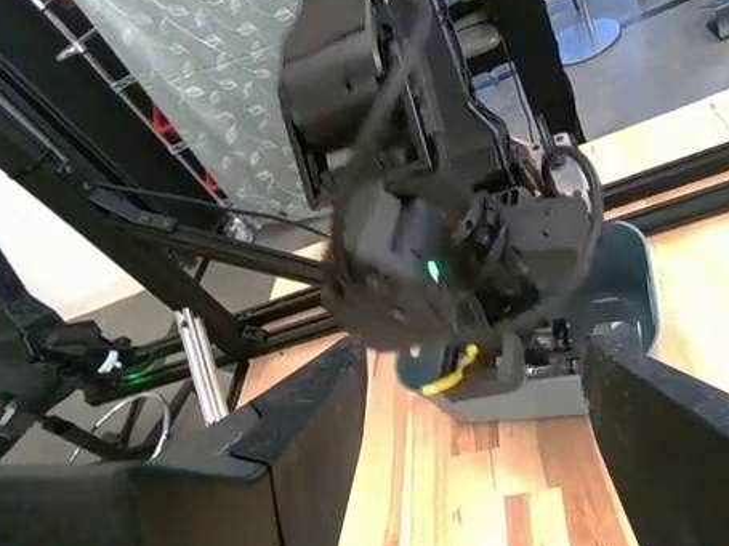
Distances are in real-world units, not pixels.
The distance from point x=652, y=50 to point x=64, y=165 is 242 cm.
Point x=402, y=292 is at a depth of 24 cm.
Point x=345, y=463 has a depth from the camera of 9 cm.
